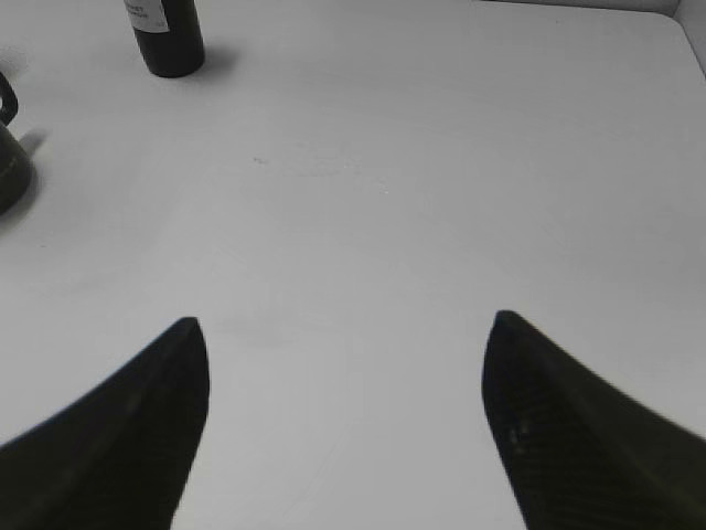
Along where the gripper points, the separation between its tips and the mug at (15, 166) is 0.30 m.
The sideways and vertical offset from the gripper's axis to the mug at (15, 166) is 0.24 m left and 0.04 m down.
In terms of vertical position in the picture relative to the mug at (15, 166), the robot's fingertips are further down.
